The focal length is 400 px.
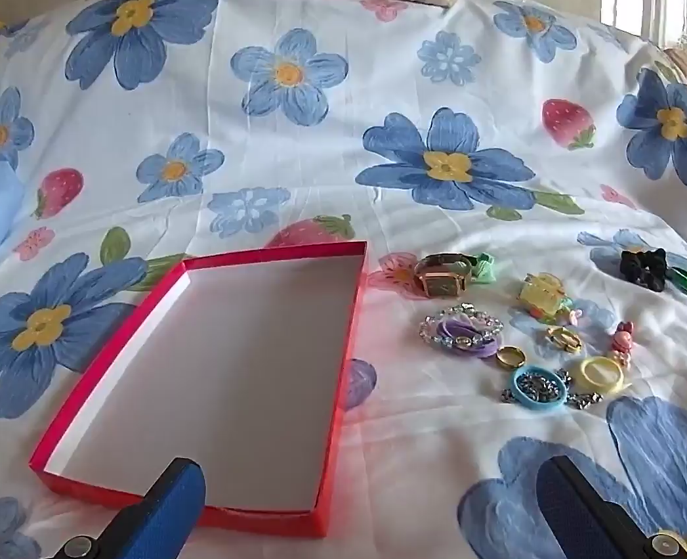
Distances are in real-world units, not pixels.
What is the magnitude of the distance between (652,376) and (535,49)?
2.110ft

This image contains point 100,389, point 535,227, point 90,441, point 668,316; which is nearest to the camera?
point 90,441

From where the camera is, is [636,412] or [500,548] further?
[636,412]

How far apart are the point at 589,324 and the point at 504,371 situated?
11.2cm

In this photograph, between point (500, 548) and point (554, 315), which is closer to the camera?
point (500, 548)

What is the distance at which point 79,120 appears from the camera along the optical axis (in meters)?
0.551

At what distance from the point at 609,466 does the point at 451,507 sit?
100mm

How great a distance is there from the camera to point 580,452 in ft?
0.614

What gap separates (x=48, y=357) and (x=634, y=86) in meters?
1.057

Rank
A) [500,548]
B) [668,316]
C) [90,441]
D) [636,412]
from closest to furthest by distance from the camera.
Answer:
1. [500,548]
2. [636,412]
3. [90,441]
4. [668,316]

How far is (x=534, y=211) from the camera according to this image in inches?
20.21

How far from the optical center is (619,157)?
2.077 feet

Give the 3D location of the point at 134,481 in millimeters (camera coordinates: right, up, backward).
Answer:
(-138, -123, -210)

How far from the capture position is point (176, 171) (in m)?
0.585

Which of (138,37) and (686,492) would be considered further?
(138,37)

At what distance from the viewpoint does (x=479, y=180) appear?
59.4cm

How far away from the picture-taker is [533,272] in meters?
0.375

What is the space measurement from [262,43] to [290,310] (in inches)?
18.16

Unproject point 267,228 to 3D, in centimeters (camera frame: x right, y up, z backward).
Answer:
(-9.8, 6.7, -51.5)

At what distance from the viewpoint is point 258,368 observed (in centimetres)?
29.5

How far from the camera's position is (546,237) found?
445 millimetres

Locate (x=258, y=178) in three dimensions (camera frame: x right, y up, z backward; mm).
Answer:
(-129, 155, -593)

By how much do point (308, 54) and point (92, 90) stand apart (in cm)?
36.5
